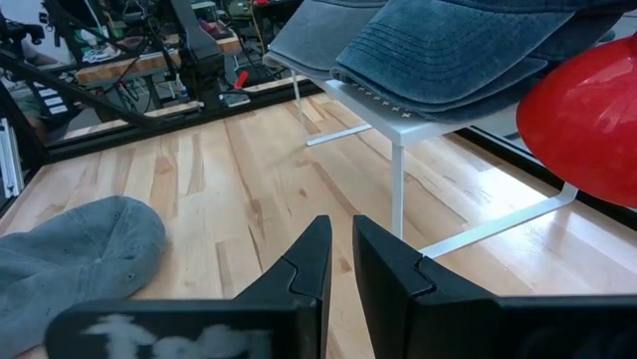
viewer distance to the surface at [583, 77]: 19 centimeters.
viewer distance to the surface at [375, 126]: 27 centimeters.
viewer distance to the surface at [21, 219]: 50 centimeters.
viewer distance to the surface at [235, 50]: 169 centimeters.
viewer distance to the surface at [408, 130]: 24 centimeters.
viewer distance to the surface at [106, 137]: 70 centimeters.
the surface at [109, 47] distance to camera: 186 centimeters.
